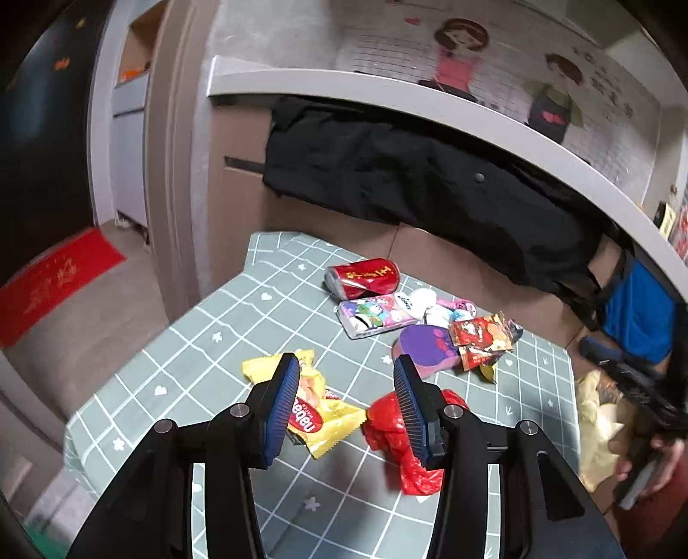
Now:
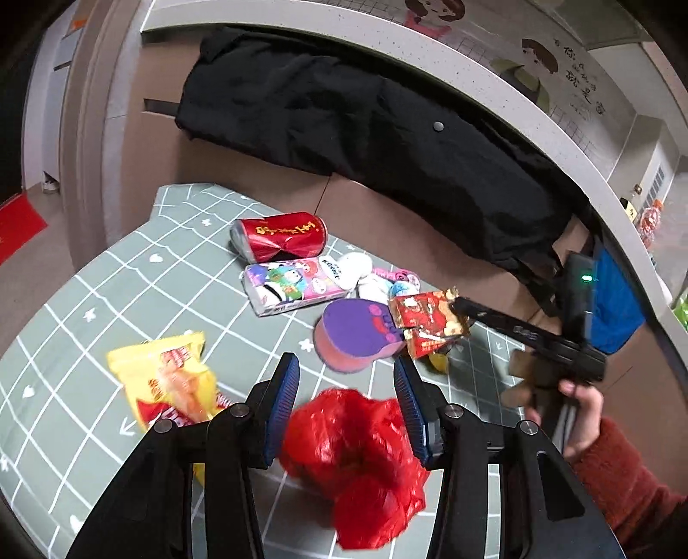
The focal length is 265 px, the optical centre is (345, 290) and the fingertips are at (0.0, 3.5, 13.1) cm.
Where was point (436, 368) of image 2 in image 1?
[486, 378]
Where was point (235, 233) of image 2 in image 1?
[330, 277]
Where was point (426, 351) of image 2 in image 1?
[477, 363]
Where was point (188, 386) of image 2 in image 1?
[307, 383]
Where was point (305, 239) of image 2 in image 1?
[383, 280]
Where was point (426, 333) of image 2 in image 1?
[476, 349]
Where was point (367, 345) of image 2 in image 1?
[430, 359]
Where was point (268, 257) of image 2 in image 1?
[356, 296]
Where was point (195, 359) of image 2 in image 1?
[310, 366]
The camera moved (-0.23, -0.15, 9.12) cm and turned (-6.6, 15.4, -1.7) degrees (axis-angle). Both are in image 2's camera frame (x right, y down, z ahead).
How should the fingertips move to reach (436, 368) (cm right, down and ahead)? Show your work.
Same point in image 1: (486, 378)
Lens distortion: too large to triangulate
Depth by eye ~ 27.7 cm
Right of the camera ~ 10.3 cm
Down from the camera ~ 8.8 cm
From the fingertips = (right, down, depth) - fingertips = (10.3, 8.8, 27.7) - (0.0, 3.5, 13.1) = (10.3, 5.3, 14.6) cm
Is that point where the fingertips would close? no
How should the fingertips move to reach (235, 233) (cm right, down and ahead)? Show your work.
Same point in image 1: (330, 277)
Lens distortion: too large to triangulate
Depth by eye ~ 25.3 cm
Right of the camera ~ -11.3 cm
Down from the camera ~ -6.0 cm
From the fingertips = (right, down, depth) - fingertips = (-11.3, -6.0, 25.3) - (0.0, 3.5, 13.1) = (-11.3, -9.5, 12.2) cm
Is that point where the fingertips would close? no
